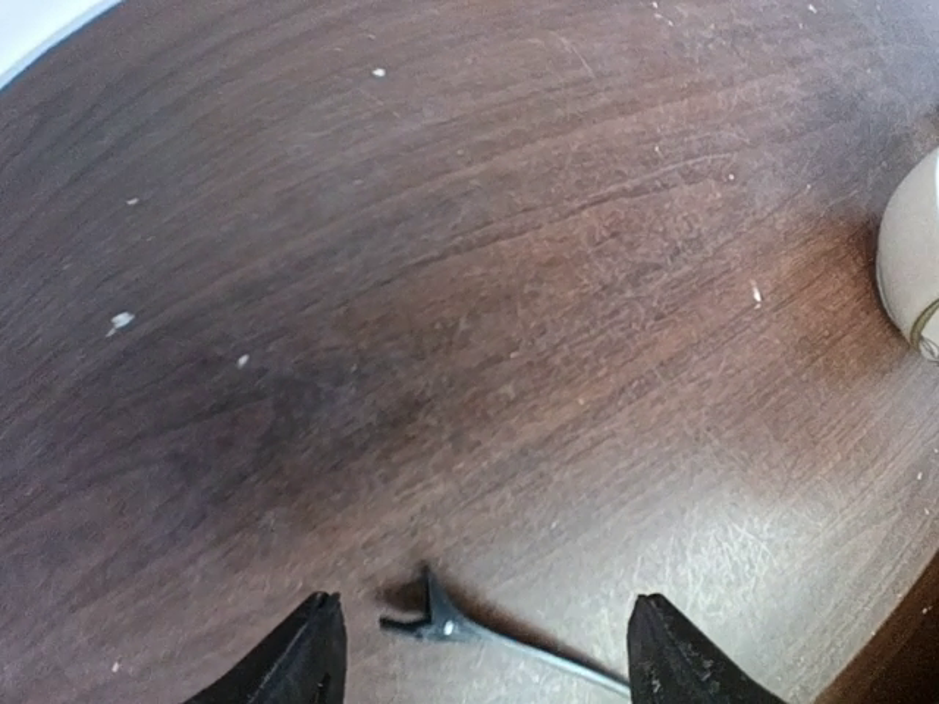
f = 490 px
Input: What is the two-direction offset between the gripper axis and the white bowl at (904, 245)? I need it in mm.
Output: Move 181 mm to the right and 70 mm up.
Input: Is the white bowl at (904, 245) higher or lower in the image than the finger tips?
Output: The white bowl at (904, 245) is higher in the image.
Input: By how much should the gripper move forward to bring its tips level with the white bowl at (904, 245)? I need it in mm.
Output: 102 mm more.
